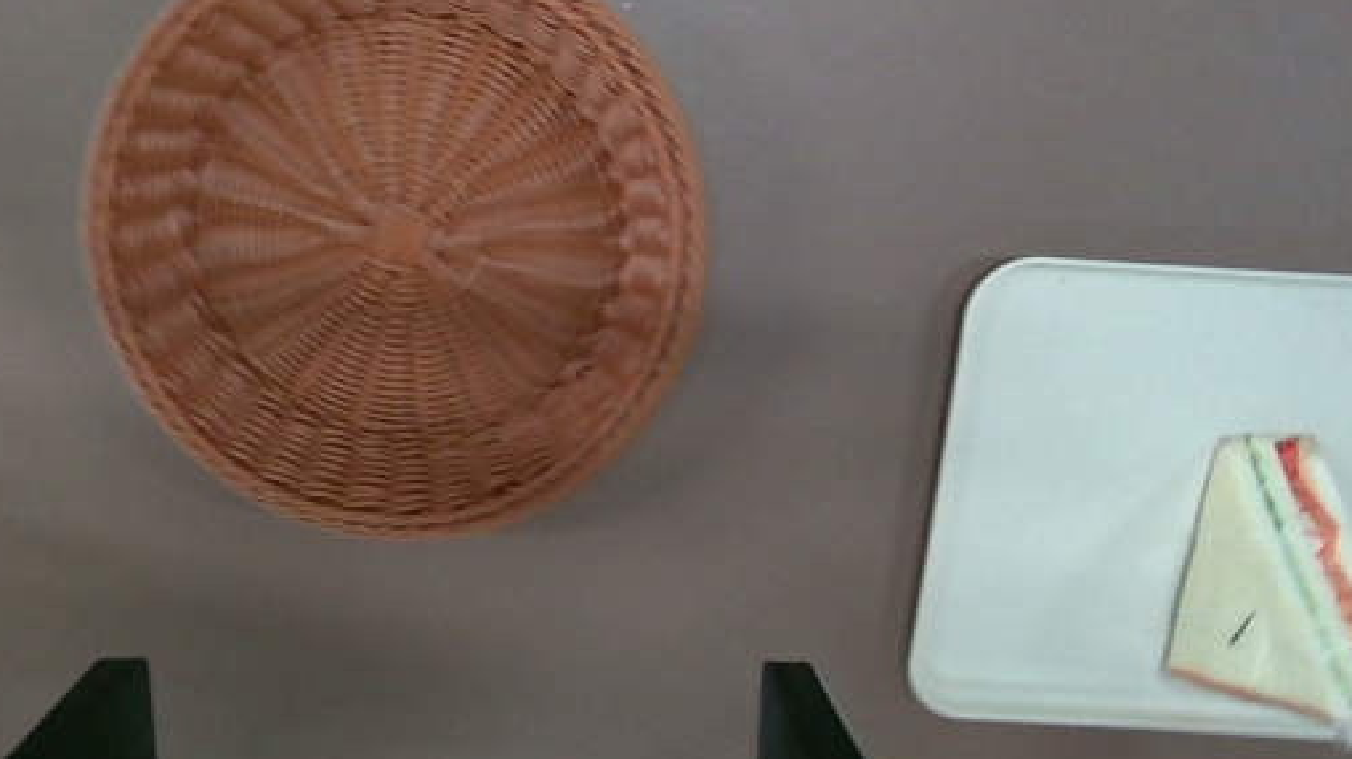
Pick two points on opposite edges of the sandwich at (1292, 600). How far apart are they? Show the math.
True span ≈ 13.1 cm
Edges: (1269, 704), (1325, 461)
Apparent span = √((1325 − 1269)² + (704 − 461)²) = 249 px
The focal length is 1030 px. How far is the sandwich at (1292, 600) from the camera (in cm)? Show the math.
Distance = focal length × true span / apparent span = 1030 × 13.1 / 249 = 54.2 cm
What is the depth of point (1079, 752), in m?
0.597
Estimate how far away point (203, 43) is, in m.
0.475
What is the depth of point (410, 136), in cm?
50.7
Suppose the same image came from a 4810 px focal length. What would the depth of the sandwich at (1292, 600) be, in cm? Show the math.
Distance = focal length × true span / apparent span = 4810 × 13.1 / 249 = 253.1 cm
